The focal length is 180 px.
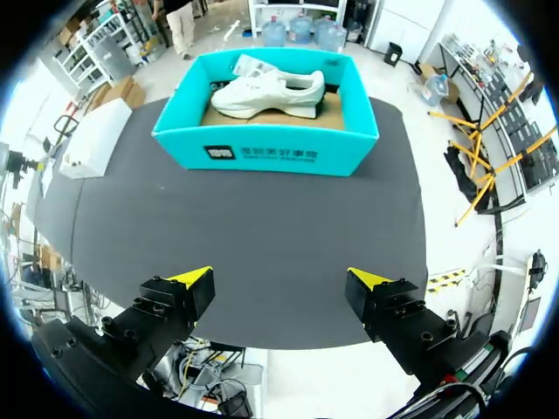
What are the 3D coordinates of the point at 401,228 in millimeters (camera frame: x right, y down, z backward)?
(290, 54, -377)

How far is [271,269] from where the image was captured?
0.359 metres

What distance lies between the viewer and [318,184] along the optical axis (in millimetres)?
403

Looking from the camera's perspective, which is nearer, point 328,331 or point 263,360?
point 328,331

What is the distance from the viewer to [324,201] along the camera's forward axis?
0.394m

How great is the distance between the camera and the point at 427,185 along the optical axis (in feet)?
3.969

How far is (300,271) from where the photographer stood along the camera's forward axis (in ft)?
1.174

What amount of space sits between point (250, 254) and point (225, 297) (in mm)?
109

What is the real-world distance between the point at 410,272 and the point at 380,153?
1.037 feet

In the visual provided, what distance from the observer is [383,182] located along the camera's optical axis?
405 mm

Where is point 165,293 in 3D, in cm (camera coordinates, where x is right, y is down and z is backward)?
(-5.3, 4.1, -6.6)

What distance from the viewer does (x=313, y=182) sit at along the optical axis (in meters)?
0.404

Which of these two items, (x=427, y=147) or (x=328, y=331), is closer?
(x=328, y=331)

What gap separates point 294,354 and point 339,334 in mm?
907

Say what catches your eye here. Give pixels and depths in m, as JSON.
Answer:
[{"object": "teal shoebox", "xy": [266, 153], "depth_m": 0.334}]

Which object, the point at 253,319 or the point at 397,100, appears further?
the point at 397,100

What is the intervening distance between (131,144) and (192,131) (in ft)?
1.357

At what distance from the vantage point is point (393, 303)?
0.215 ft
